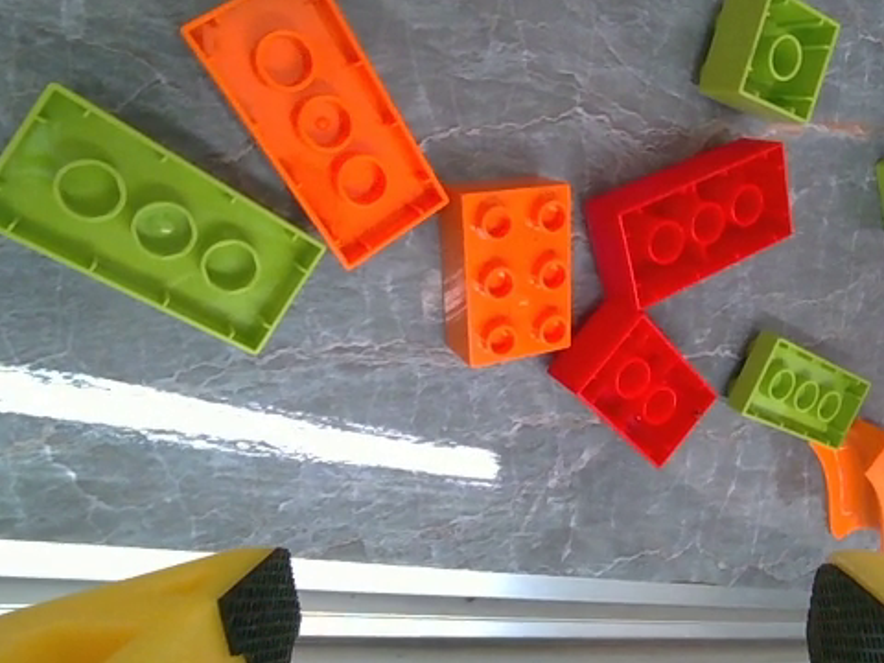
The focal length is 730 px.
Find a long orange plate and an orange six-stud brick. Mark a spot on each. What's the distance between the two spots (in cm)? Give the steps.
Long orange plate: at (314, 111), depth ≈ 16.9 cm
Orange six-stud brick: at (507, 273), depth ≈ 19.0 cm
Gap across the image ≈ 5.8 cm
Depth gap = 19.0 − 16.9 = 2.1 cm
Distance = √(gap across the image² + depth gap²) = √(5.8² + 2.1²) = 6.2 cm
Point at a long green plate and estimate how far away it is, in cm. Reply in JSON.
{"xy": [140, 216], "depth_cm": 15.5}
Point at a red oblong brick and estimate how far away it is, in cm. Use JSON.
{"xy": [686, 221], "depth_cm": 21.7}
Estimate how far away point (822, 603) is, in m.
0.090
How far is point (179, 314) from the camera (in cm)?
16.4
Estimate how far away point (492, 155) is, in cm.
20.4
